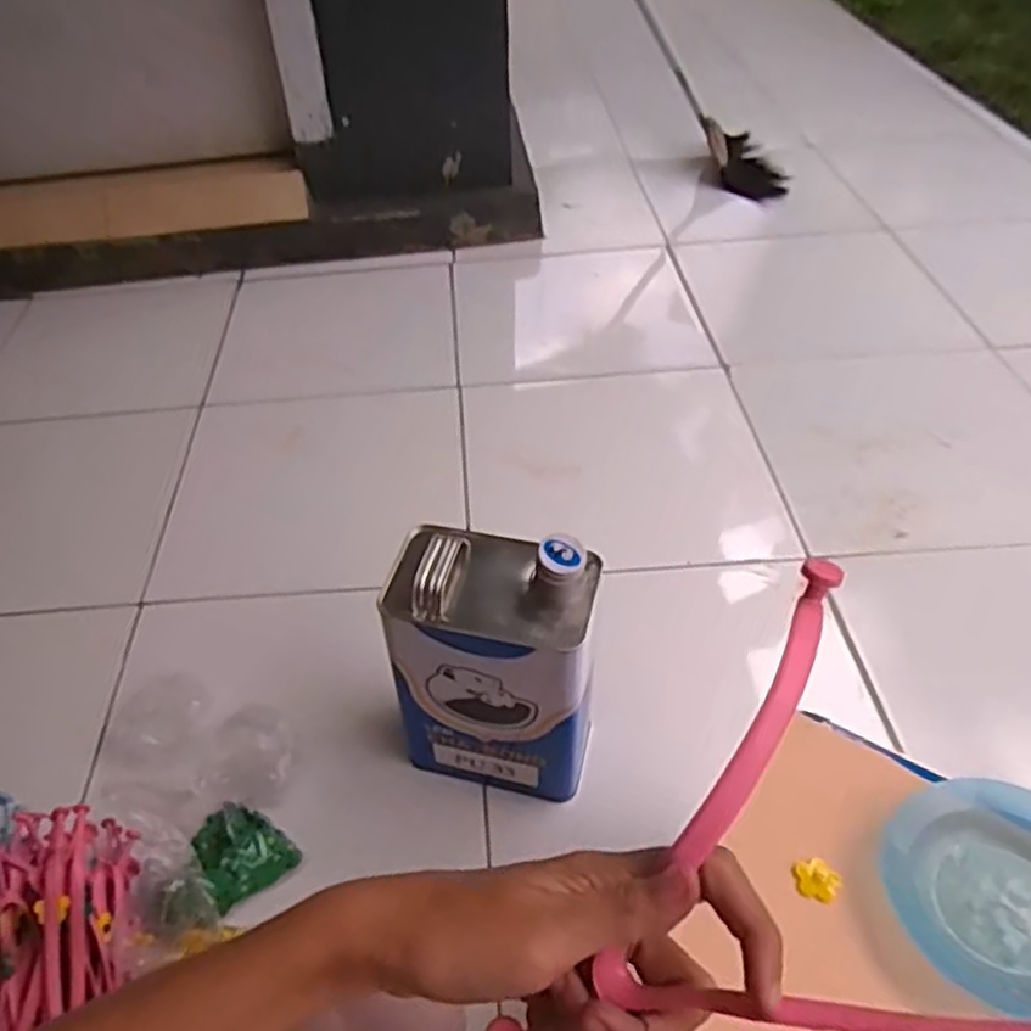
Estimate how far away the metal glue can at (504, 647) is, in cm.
74.1
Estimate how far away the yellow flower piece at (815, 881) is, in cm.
48.1
